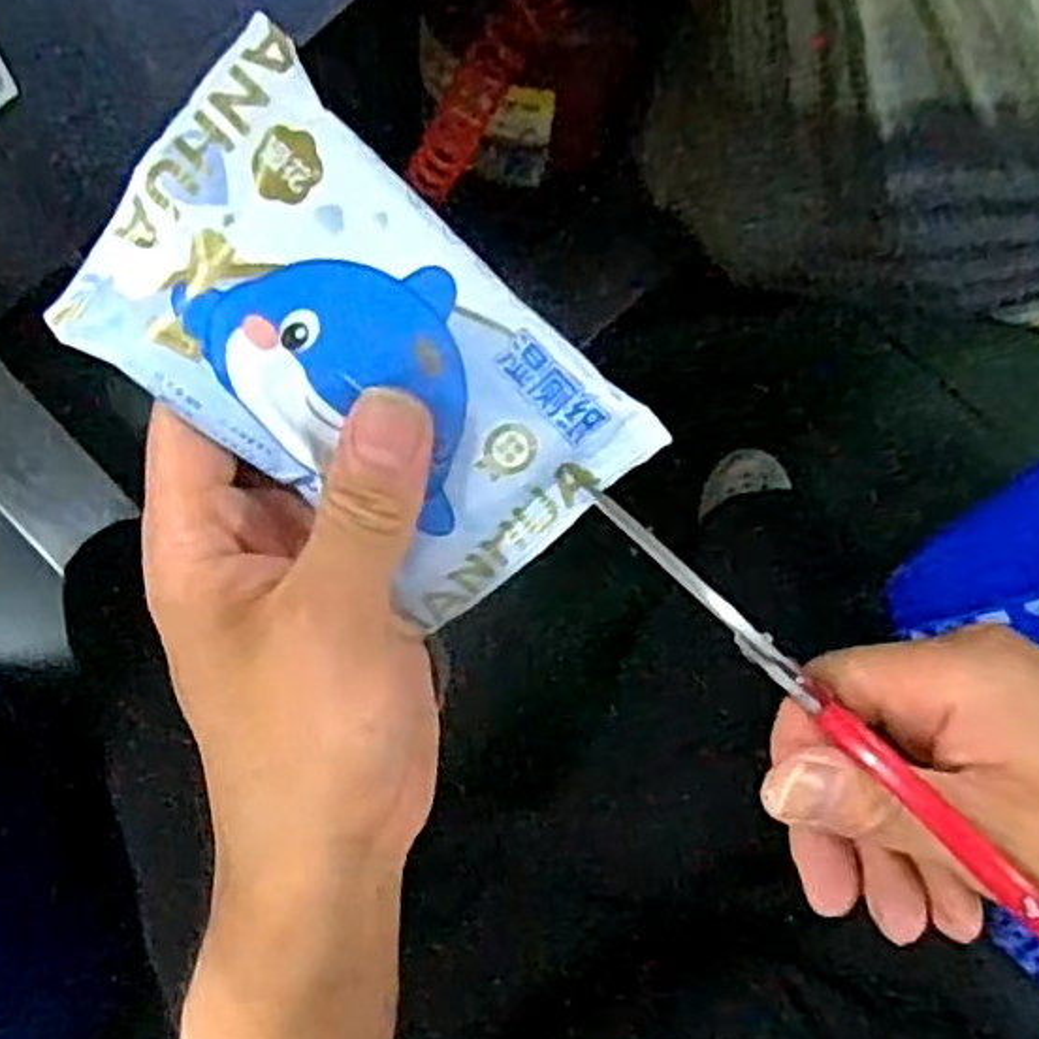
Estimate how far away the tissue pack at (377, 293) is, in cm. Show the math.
Endpoints: (144, 152), (538, 558)
True size: about 14.5 cm
Size in the image = sqrt((538 - 144)^2 + (558 - 152)^2) = 566 px
Focal length: about 1090 px
Distance = focal length * true size / size in the image = 1090 * 14.5 / 566 = 27.9 cm
